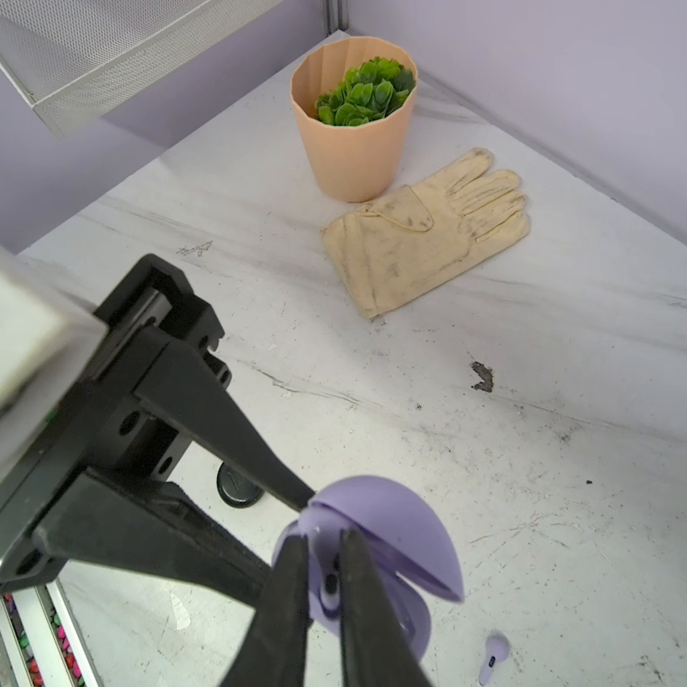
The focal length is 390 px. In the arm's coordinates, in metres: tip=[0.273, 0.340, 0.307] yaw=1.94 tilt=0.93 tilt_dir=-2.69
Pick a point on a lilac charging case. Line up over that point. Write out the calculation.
Lilac charging case: pixel (389, 522)
Going straight down, the gripper lands at: (350, 539)
Error right in the picture ≈ 0.020 m
Error up in the picture ≈ 0.006 m
Picture right, in the arm's axes = (cos(yaw), sin(yaw)) = (cos(1.94), sin(1.94)) = (-0.361, 0.933)
Picture up, in the arm's axes = (-sin(yaw), cos(yaw)) = (-0.933, -0.361)
Move = error right × picture right + error up × picture up = 0.020 × (-0.361, 0.933) + 0.006 × (-0.933, -0.361) = (-0.013, 0.016) m
Goal = tip + move = (0.273, 0.340) + (-0.013, 0.016) = (0.260, 0.356) m
Length of the move = √((-0.013)² + 0.016²) = 0.021 m
Lined up before moving (within 0.02 m)? 0.021 ≥ 0.02, so no
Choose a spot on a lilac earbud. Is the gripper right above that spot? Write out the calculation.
Lilac earbud: pixel (328, 585)
Going straight down, the gripper lands at: (350, 539)
Error right in the picture ≈ 0.002 m
Error up in the picture ≈ -0.007 m
Picture right, in the arm's axes = (cos(yaw), sin(yaw)) = (cos(1.94), sin(1.94)) = (-0.361, 0.933)
Picture up, in the arm's axes = (-sin(yaw), cos(yaw)) = (-0.933, -0.361)
Move = error right × picture right + error up × picture up = 0.002 × (-0.361, 0.933) + (-0.007) × (-0.933, -0.361) = (0.006, 0.004) m
Goal = tip + move = (0.273, 0.340) + (0.006, 0.004) = (0.279, 0.344) m
Length of the move = √(0.006² + 0.004²) = 0.007 m
Lined up (within 0.02 m)? 0.007 < 0.02, so yes
